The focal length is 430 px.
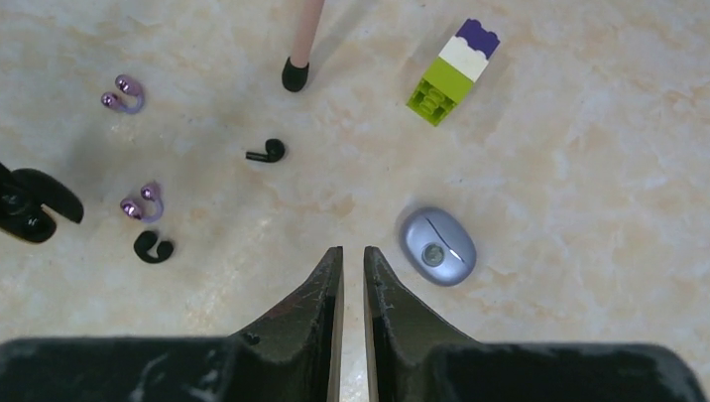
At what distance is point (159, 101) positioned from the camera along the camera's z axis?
1.113 ft

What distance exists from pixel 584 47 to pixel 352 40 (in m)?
0.21

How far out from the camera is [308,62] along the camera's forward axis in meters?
0.35

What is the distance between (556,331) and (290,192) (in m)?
0.24

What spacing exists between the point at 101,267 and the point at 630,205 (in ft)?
1.41

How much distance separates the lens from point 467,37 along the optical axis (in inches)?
12.84

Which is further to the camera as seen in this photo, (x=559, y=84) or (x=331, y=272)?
(x=559, y=84)

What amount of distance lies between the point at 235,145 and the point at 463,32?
199mm

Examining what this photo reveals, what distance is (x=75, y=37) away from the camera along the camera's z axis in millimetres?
339

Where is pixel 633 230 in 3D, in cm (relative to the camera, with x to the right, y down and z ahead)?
(23.8, 2.5, 35.8)

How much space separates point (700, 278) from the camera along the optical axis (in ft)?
1.18

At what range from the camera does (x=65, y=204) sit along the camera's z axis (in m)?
0.27

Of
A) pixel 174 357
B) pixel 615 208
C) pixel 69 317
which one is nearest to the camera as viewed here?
pixel 174 357

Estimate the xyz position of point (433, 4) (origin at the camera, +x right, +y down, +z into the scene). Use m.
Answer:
(0.068, -0.169, 0.364)

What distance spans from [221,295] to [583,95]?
13.57 inches

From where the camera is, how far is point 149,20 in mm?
345

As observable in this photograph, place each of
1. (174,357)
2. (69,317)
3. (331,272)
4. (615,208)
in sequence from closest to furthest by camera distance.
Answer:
(174,357), (331,272), (69,317), (615,208)

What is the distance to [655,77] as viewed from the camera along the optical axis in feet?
1.23

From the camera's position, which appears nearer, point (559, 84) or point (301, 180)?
point (301, 180)

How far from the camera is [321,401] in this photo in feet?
0.27

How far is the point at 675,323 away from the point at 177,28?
48.1 centimetres

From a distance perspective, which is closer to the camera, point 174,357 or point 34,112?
point 174,357

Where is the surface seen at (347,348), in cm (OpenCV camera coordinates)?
(-0.5, 11.4, 33.2)
